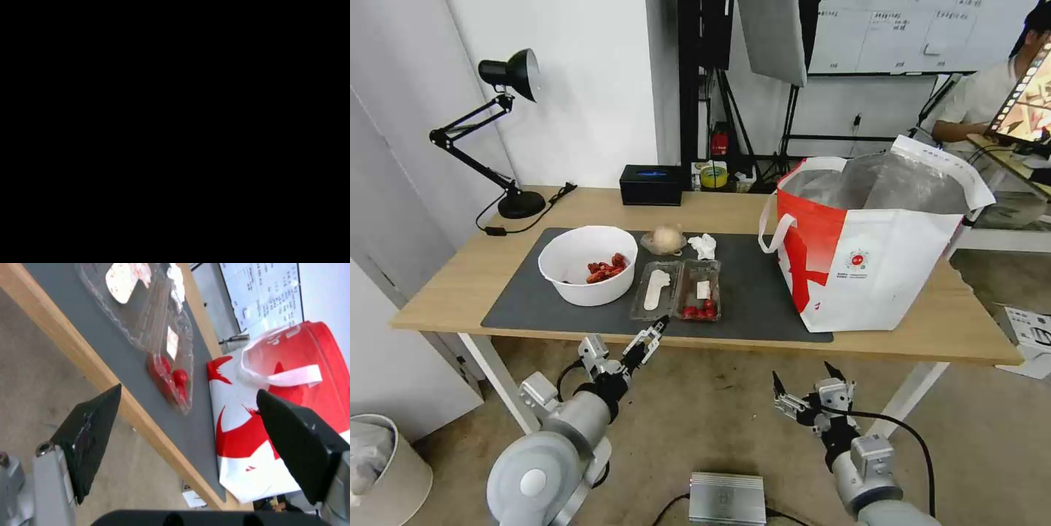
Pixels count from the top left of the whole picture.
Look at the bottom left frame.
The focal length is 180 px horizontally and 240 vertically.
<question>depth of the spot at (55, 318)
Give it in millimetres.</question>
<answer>155 millimetres</answer>
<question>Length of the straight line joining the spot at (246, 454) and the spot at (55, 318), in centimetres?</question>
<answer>38.3 centimetres</answer>
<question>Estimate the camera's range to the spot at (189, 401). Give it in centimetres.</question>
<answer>29.1 centimetres</answer>
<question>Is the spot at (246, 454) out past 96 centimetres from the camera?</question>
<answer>nope</answer>
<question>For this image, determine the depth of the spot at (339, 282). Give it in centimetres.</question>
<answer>261.9 centimetres</answer>
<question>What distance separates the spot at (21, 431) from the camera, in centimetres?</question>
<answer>73.2 centimetres</answer>
